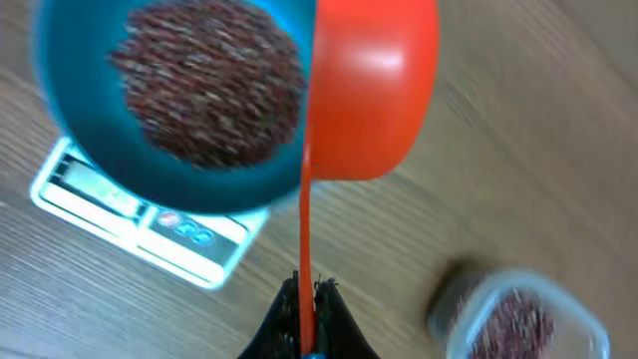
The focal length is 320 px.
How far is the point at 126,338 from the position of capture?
0.262 metres

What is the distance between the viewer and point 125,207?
0.239 meters

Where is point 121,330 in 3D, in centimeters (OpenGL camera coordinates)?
(-15.9, -12.4, -26.1)

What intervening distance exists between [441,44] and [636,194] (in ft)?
1.036

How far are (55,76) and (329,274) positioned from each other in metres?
0.244

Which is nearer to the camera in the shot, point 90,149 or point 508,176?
point 90,149

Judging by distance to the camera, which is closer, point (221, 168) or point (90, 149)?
point (90, 149)

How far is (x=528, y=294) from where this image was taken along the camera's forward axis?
320 mm

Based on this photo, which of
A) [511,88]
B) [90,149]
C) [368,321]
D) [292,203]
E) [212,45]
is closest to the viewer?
[90,149]

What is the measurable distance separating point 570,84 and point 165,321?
47.1cm

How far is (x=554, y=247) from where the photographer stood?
364mm

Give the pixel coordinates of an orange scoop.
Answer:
(374, 90)

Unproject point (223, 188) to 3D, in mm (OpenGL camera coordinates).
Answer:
(-61, -7, -212)

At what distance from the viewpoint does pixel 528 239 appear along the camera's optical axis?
354 mm

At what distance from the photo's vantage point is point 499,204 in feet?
1.119

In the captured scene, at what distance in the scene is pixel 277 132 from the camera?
230 mm

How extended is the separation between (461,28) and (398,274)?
0.250m

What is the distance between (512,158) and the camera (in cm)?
34.1
